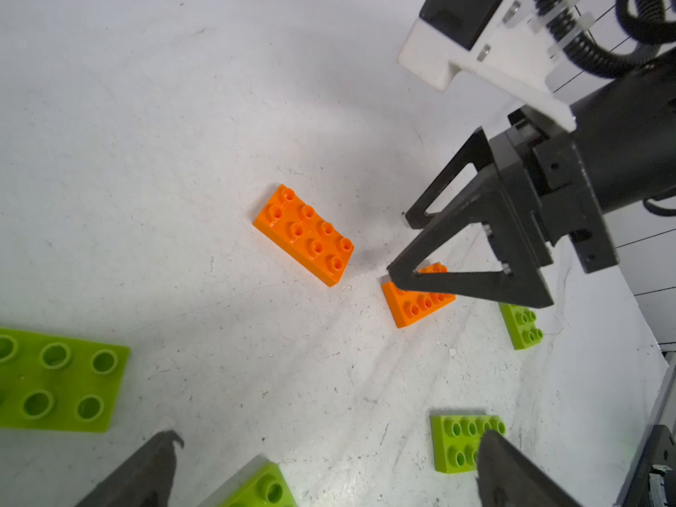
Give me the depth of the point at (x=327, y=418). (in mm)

176 mm

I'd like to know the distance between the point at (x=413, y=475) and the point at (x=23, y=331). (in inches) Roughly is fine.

8 in

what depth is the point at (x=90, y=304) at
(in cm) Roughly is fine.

13 cm

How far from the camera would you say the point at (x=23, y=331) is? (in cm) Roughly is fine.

11 cm

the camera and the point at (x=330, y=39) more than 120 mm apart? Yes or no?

yes

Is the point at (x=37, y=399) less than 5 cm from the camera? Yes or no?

no

